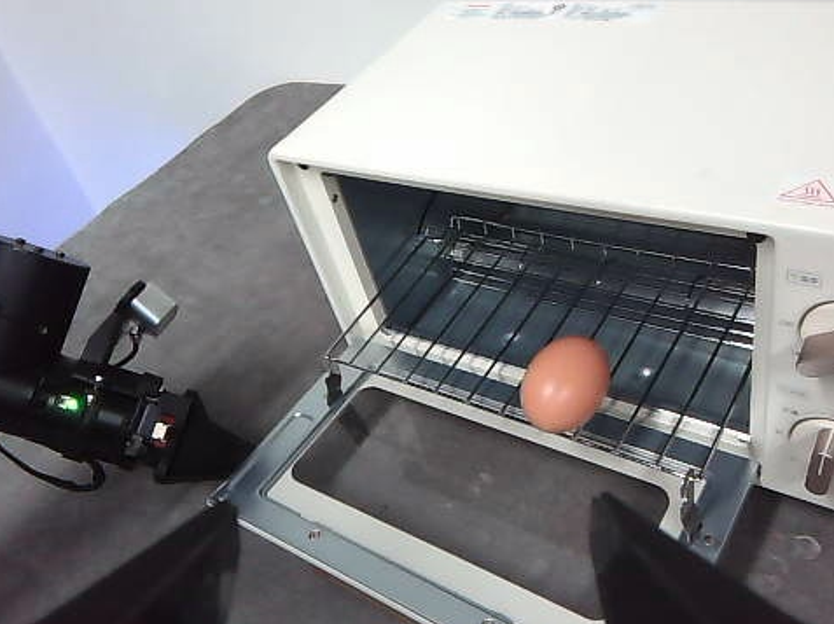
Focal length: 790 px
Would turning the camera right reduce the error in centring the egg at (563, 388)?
yes
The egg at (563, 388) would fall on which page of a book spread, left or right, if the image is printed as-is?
right
